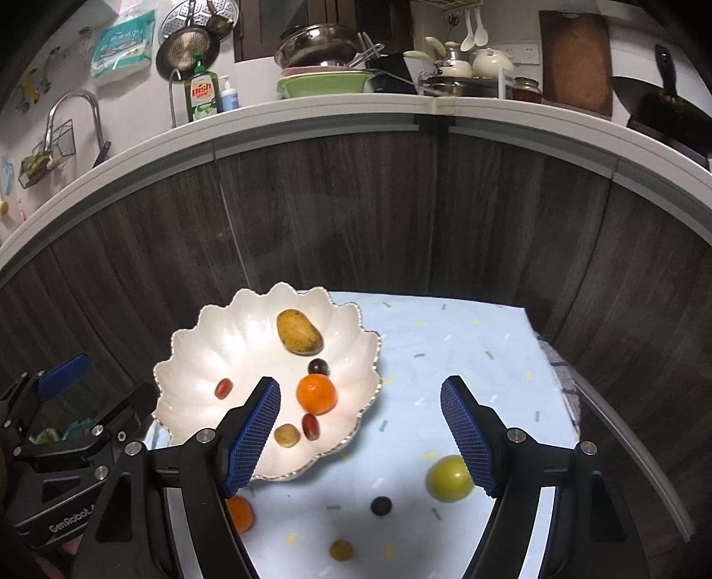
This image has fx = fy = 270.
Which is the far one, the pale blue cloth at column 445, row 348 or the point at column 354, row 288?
The point at column 354, row 288
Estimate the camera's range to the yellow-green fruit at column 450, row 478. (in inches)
7.9 inches
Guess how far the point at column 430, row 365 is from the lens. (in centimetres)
35.1 centimetres
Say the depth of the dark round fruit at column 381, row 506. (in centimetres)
21.3 centimetres
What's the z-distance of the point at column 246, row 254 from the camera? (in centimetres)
48.3 centimetres
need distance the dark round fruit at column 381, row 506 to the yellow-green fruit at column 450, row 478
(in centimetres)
7.2 centimetres
